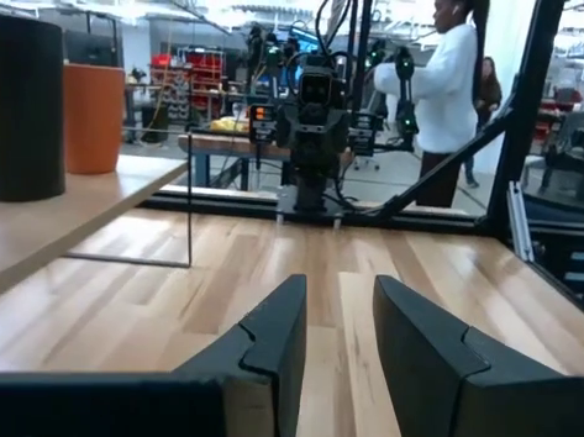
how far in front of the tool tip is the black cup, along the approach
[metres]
0.197
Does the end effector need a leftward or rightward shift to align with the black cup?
left
